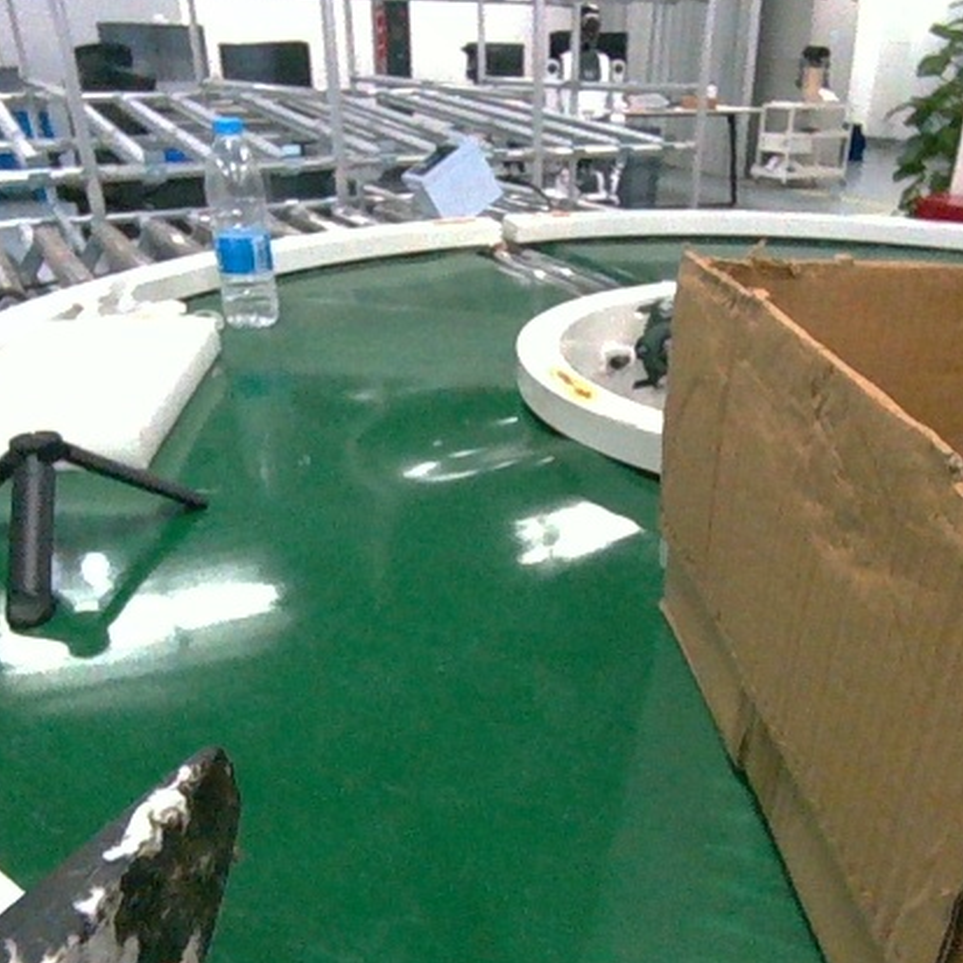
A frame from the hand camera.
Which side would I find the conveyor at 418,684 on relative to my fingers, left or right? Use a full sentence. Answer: Relative to the end effector, the conveyor at 418,684 falls on the left.
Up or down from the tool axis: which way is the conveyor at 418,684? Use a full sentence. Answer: In the gripper's frame, pointing straight at the conveyor at 418,684 requires the gripper to move down.
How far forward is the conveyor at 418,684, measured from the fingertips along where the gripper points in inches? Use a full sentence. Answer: The forward distance from the fingertips along the gripper's axis to the conveyor at 418,684 is 12.3 inches.
